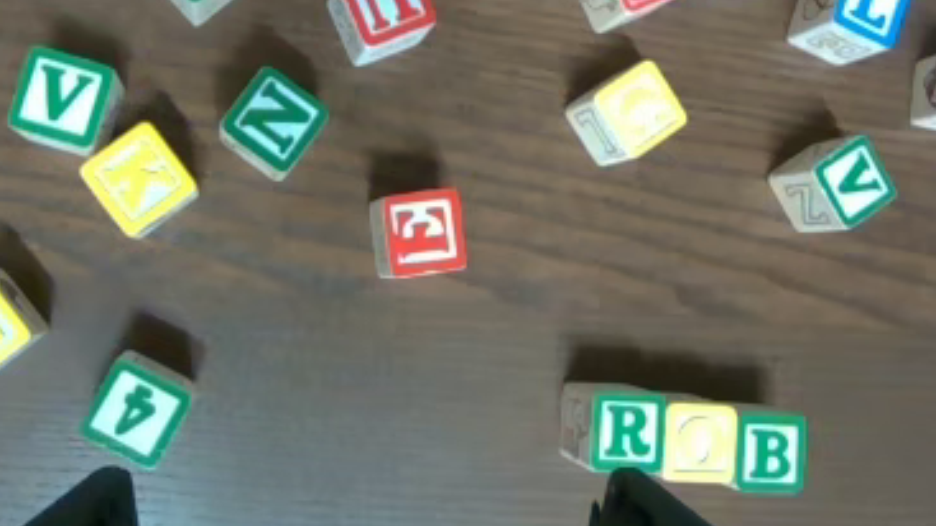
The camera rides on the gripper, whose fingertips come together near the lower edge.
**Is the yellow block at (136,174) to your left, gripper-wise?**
yes

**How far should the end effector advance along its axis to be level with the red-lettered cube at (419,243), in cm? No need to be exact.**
20 centimeters

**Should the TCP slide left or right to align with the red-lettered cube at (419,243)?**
right

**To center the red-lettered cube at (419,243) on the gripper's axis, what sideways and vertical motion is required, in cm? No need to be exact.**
right by 2 centimeters; down by 7 centimeters

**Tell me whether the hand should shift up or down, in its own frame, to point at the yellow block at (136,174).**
down

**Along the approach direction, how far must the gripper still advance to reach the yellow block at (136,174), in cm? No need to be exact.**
20 centimeters

